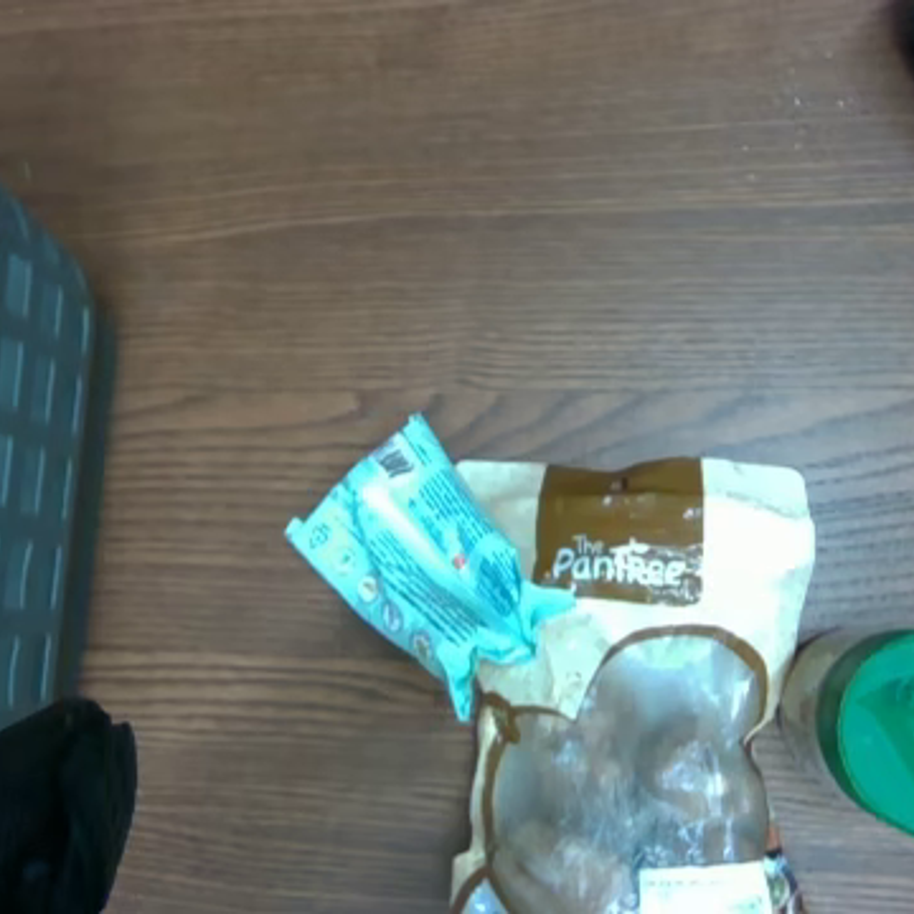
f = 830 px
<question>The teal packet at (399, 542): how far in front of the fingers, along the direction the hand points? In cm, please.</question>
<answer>21.5</answer>
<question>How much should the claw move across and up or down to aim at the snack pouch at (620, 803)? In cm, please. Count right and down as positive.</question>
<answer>+4.1, +18.3</answer>
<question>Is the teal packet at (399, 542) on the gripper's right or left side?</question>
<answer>left</answer>
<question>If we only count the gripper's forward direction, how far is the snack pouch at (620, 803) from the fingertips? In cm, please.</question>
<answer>15.2</answer>
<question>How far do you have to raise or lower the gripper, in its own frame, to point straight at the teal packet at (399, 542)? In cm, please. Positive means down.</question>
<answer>+10.6</answer>
